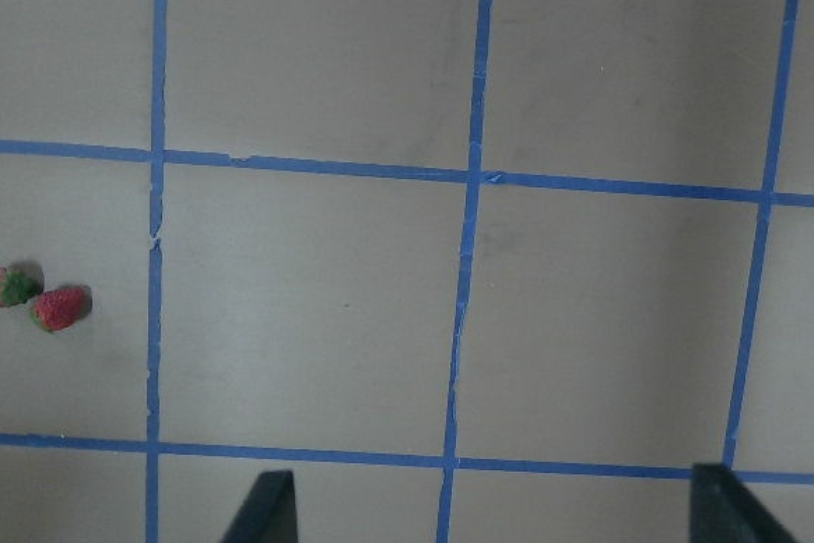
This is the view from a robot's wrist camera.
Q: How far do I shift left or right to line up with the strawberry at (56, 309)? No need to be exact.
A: The TCP must translate sideways to align with the strawberry at (56, 309), by 12 inches left.
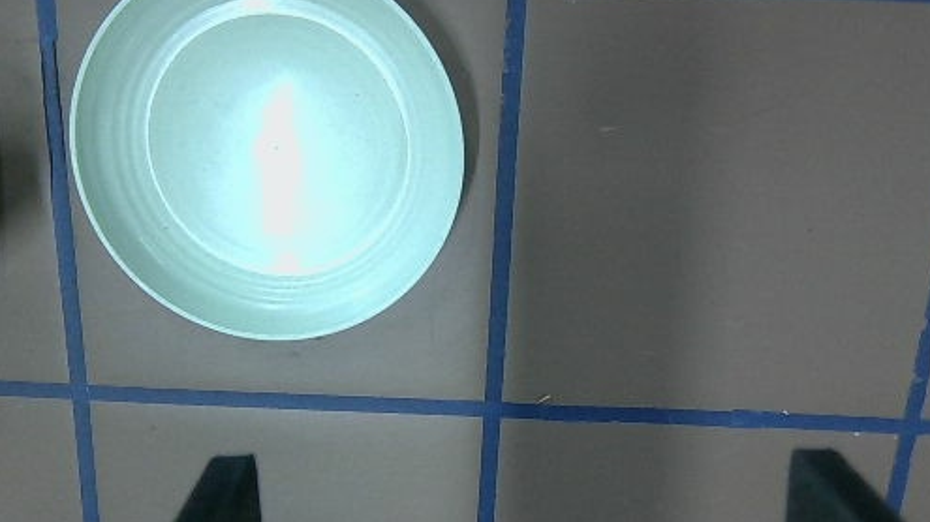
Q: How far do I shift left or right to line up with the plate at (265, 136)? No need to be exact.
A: The TCP must translate sideways to align with the plate at (265, 136), by 5 inches left.
